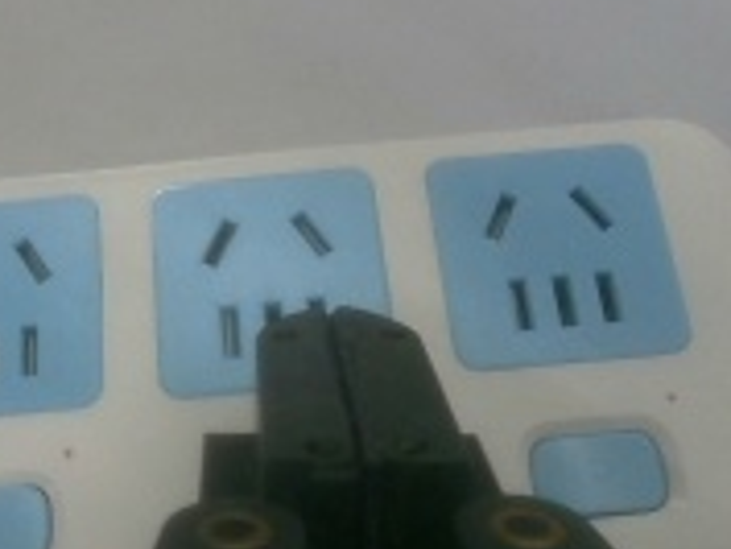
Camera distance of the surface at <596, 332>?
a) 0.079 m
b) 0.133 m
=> b
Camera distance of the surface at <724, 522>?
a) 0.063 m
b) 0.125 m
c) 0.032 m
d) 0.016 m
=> b
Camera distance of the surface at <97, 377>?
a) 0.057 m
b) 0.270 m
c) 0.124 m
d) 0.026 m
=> c
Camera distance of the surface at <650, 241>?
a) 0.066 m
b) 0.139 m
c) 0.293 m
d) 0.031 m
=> b
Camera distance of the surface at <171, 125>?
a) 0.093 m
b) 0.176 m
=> b
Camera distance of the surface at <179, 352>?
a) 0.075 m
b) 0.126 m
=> b
